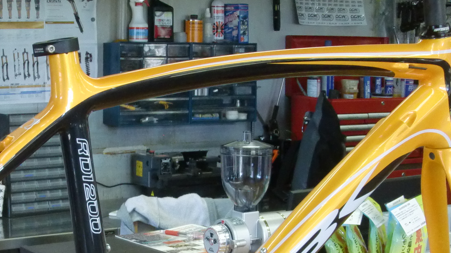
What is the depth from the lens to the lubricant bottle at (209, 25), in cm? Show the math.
Edge pixels: (208, 7), (208, 43)
Real size parallel to the image plane ≈ 16.3 cm
Size in the image = 43 − 7 = 36 px
Focal length ≈ 910 px
Distance = focal length × real size ÷ size in the image = 910 × 16.3 ÷ 36 = 412.0 cm
